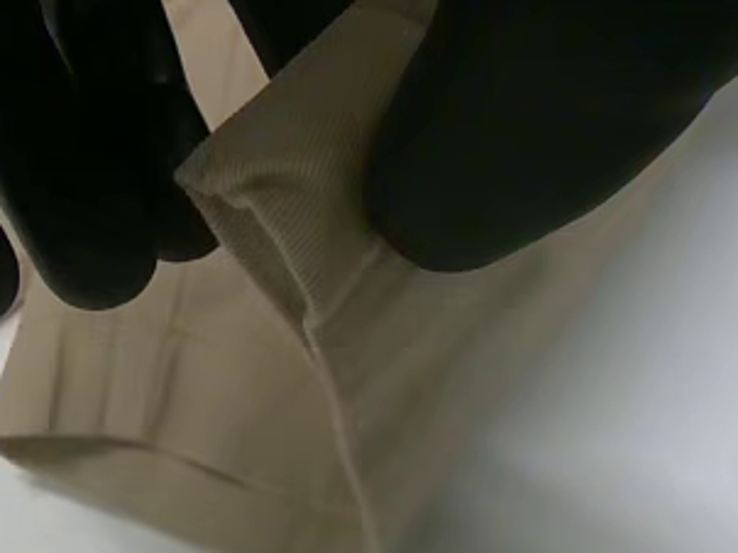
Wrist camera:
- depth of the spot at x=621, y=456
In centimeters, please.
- 22.0 centimeters.
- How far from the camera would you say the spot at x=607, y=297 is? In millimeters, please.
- Somewhere near 244 millimeters.
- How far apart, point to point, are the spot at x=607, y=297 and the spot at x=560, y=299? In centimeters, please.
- Around 1.1 centimeters, point to point.
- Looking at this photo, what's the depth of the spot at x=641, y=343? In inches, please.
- It's about 9.2 inches away.
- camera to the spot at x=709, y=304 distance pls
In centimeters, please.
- It's 23.5 centimeters away.
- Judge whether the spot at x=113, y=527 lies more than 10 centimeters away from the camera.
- Yes
